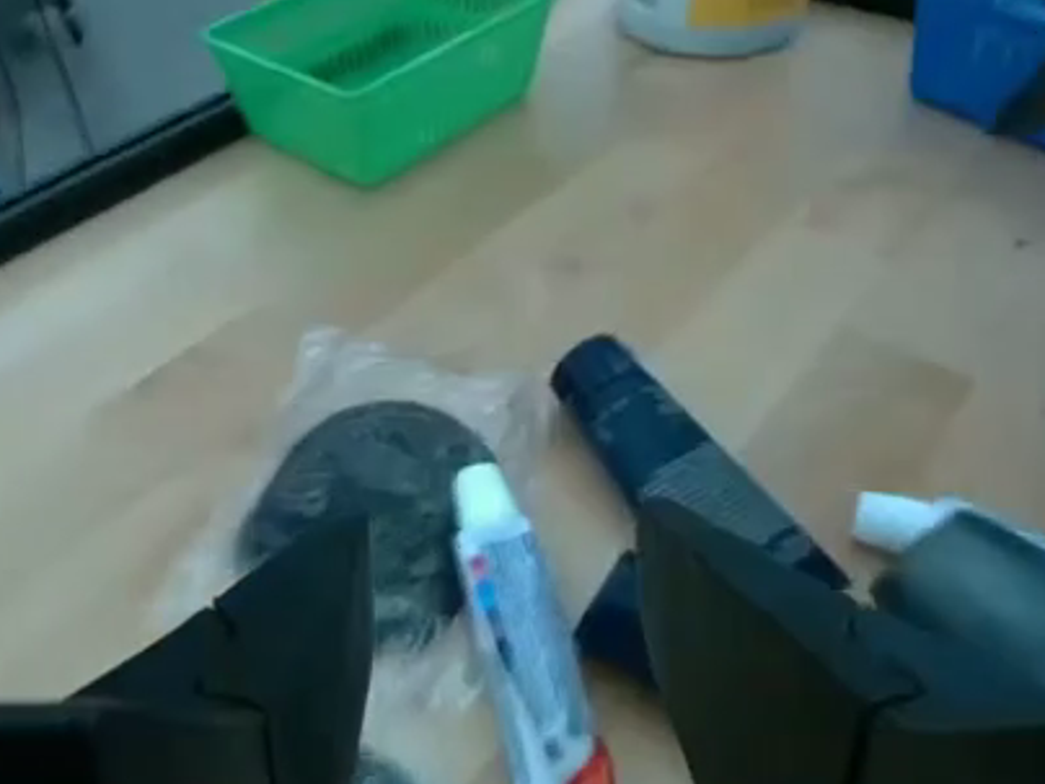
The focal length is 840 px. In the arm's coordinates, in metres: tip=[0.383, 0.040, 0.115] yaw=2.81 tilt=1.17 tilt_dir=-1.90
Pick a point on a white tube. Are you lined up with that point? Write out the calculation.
White tube: at (518, 661)
Where the gripper would land if lowered vertically: below the image
Error right in the image ≈ 0.012 m
Error up in the image ≈ 0.035 m
Image right, in the arm's axes = (cos(yaw), sin(yaw)) = (cos(2.81), sin(2.81)) = (-0.946, 0.326)
Image up, in the arm's axes = (-sin(yaw), cos(yaw)) = (-0.326, -0.946)
Move = error right × image right + error up × image up = 0.012 × (-0.946, 0.326) + 0.035 × (-0.326, -0.946) = (-0.023, -0.029) m
Goal = tip + move = (0.383, 0.040) + (-0.023, -0.029) = (0.360, 0.011) m
Distance to move = √((-0.023)² + (-0.029)²) = 0.037 m
Lined up (within 0.02 m)? 0.037 ≥ 0.02, so no
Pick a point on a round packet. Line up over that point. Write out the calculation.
Round packet: at (368, 490)
Where the gripper would land if lowered vertically: below the image
Error right in the image ≈ -0.028 m
Error up in the image ≈ 0.099 m
Image right, in the arm's axes = (cos(yaw), sin(yaw)) = (cos(2.81), sin(2.81)) = (-0.946, 0.326)
Image up, in the arm's axes = (-sin(yaw), cos(yaw)) = (-0.326, -0.946)
Move = error right × image right + error up × image up = -0.028 × (-0.946, 0.326) + 0.099 × (-0.326, -0.946) = (-0.006, -0.103) m
Goal = tip + move = (0.383, 0.040) + (-0.006, -0.103) = (0.377, -0.063) m
Distance to move = √((-0.006)² + (-0.103)²) = 0.103 m
Lined up to begin with (within 0.02 m)? 0.103 ≥ 0.02, so no
